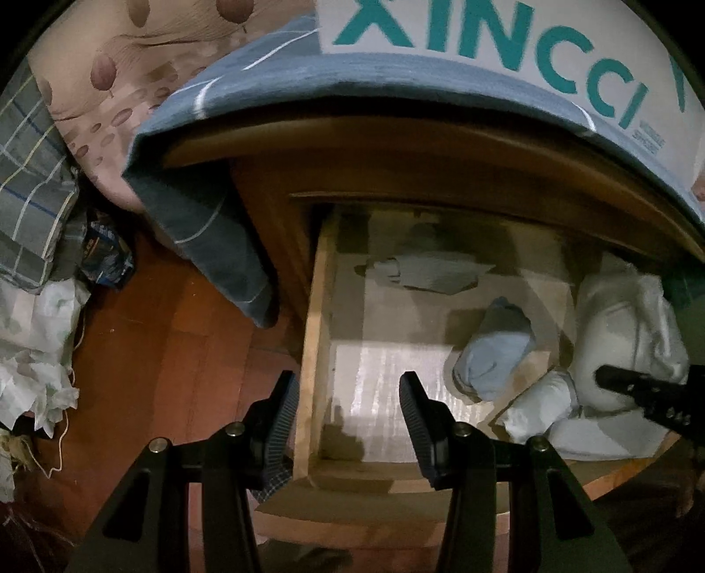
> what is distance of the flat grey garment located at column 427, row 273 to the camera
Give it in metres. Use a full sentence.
The flat grey garment located at column 427, row 273 lies at roughly 0.248 meters from the camera.
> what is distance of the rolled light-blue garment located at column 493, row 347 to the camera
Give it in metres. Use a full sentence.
The rolled light-blue garment located at column 493, row 347 lies at roughly 0.208 meters from the camera.
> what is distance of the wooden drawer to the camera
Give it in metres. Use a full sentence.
The wooden drawer lies at roughly 0.194 meters from the camera.
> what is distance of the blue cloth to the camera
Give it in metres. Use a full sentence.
The blue cloth lies at roughly 0.057 meters from the camera.
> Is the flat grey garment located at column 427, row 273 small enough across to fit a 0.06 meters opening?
yep
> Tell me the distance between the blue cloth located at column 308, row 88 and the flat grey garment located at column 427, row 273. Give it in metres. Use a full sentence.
A straight line from the blue cloth to the flat grey garment located at column 427, row 273 would be 0.212 meters long.
